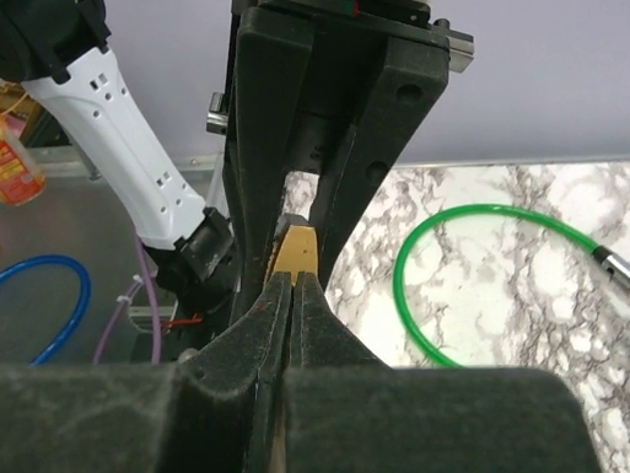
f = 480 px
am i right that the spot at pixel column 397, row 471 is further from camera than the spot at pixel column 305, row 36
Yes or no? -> no
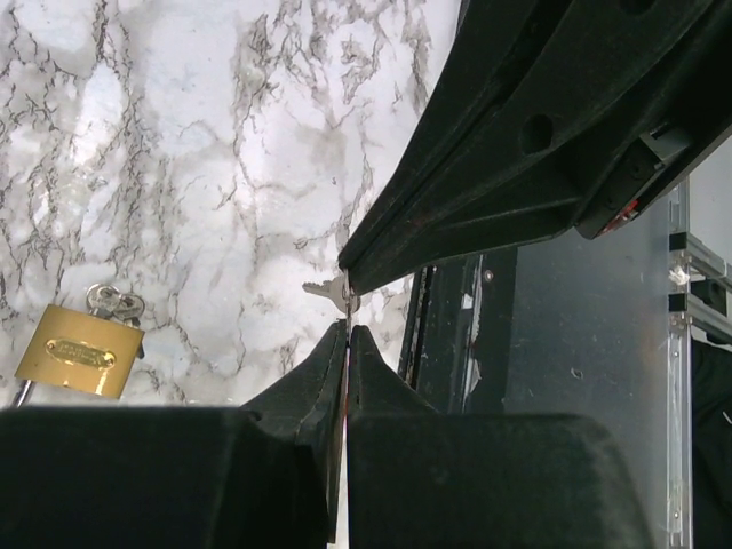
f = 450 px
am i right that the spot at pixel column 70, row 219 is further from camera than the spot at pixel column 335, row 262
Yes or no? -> no
